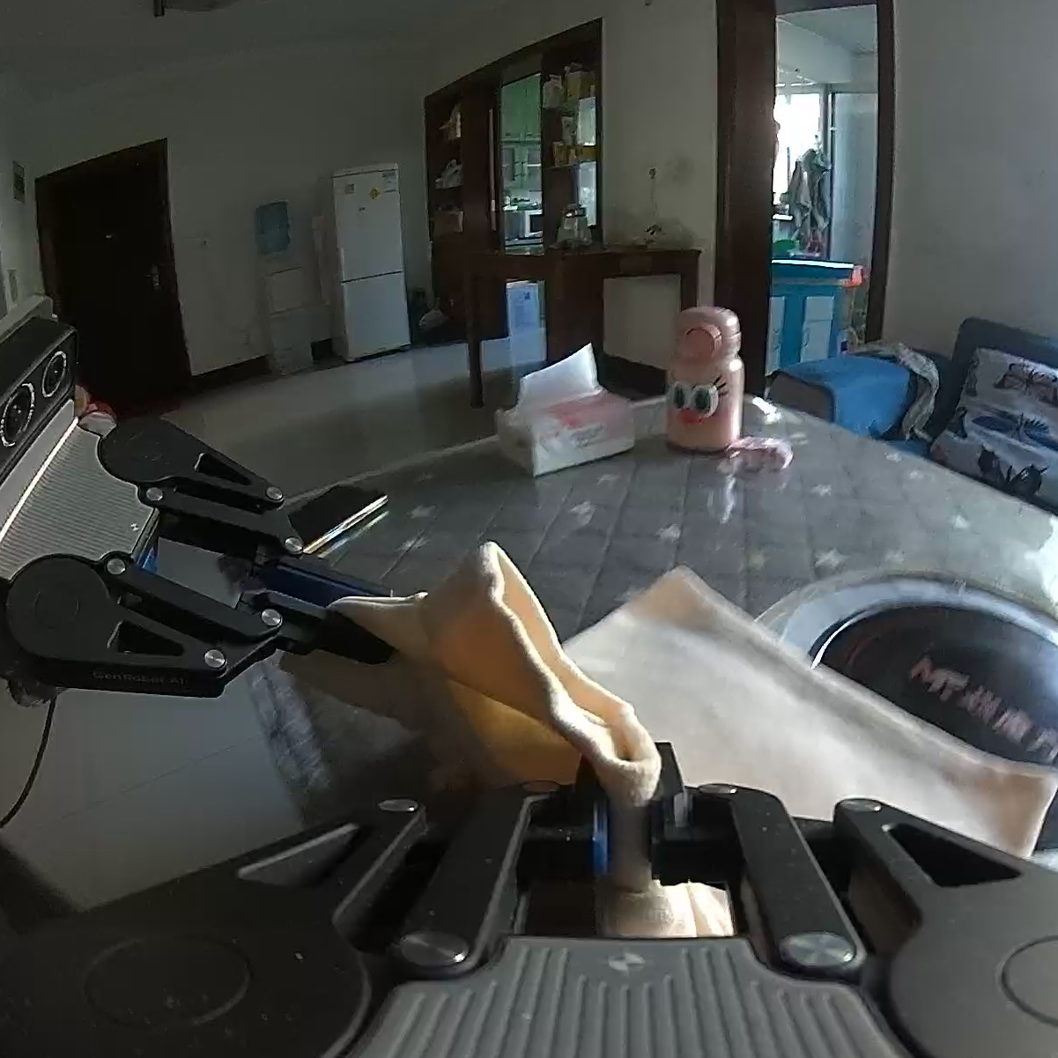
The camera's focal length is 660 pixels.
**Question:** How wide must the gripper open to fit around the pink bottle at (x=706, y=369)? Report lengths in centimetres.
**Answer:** 8.1 cm

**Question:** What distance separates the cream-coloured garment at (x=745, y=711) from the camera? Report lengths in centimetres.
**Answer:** 35.9 cm

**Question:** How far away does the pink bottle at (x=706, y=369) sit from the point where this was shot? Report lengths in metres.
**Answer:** 0.644 m

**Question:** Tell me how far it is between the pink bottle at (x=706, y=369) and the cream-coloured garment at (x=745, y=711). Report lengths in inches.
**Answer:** 16.3 in

